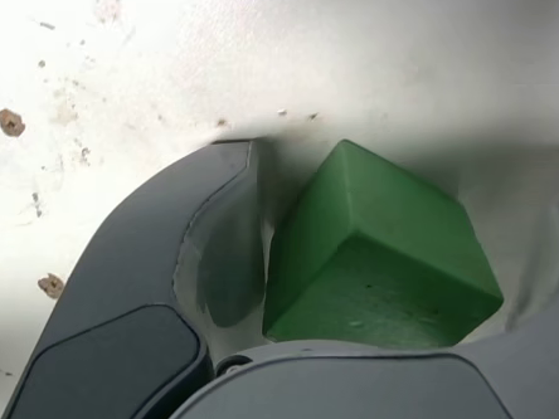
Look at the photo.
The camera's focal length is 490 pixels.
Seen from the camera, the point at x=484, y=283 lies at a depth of 110 mm.
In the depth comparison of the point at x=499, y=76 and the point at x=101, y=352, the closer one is the point at x=101, y=352.
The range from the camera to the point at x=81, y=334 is 72 mm.
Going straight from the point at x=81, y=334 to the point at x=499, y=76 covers 109 mm.
